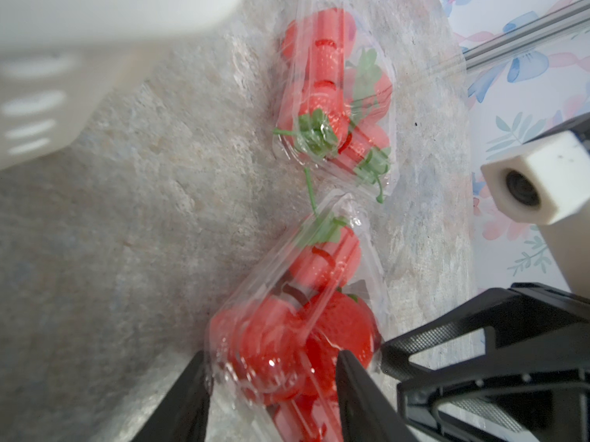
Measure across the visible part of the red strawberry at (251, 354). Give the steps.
True span ~ 3.2 cm
Edges: (221, 364), (299, 341)
Span in pixels = sqrt((299 - 221)**2 + (364 - 341)**2) = 81 px
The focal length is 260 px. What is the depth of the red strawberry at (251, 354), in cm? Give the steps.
Distance = focal length * true span / span in pixels = 260 * 3.2 / 81 = 10.3 cm
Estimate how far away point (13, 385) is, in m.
0.075
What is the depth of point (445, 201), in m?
0.397
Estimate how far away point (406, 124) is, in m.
0.309
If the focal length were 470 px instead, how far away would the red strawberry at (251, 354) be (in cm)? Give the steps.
Distance = focal length * true span / span in pixels = 470 * 3.2 / 81 = 18.6 cm
